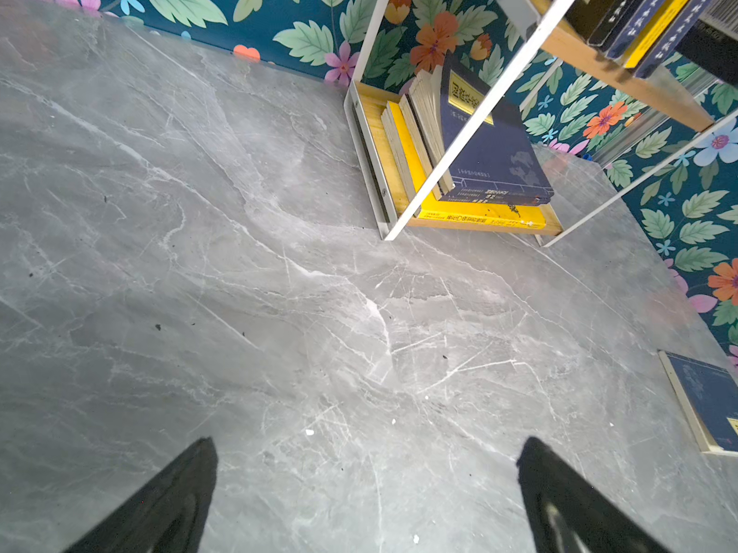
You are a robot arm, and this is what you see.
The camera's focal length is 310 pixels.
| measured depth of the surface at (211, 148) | 29.9 centimeters |
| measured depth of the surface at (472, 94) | 35.2 centimeters |
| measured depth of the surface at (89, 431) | 17.4 centimeters |
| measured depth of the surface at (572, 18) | 20.0 centimeters |
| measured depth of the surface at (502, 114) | 40.0 centimeters |
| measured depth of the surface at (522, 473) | 9.2 centimeters |
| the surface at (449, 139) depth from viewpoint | 31.8 centimeters |
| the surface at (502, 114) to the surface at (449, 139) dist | 13.9 centimeters |
